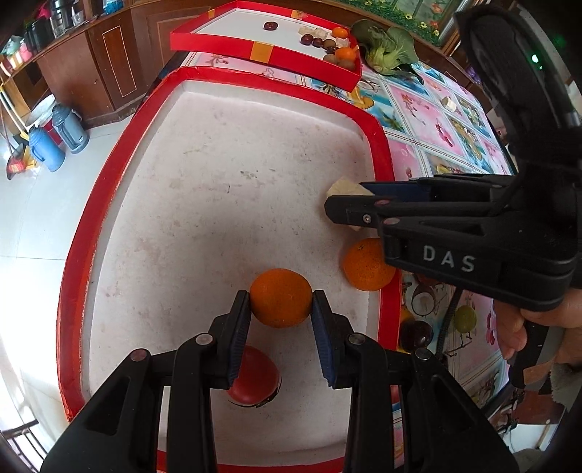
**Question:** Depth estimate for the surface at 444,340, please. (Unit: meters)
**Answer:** About 0.158 meters from the camera.

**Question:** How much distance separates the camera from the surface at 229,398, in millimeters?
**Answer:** 109 millimeters.

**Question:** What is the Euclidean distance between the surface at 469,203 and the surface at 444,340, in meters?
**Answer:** roughly 0.167 meters

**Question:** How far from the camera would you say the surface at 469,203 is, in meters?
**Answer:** Its depth is about 0.068 meters.

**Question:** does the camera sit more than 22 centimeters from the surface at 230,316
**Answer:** Nope

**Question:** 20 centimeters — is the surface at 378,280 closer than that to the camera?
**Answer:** Yep

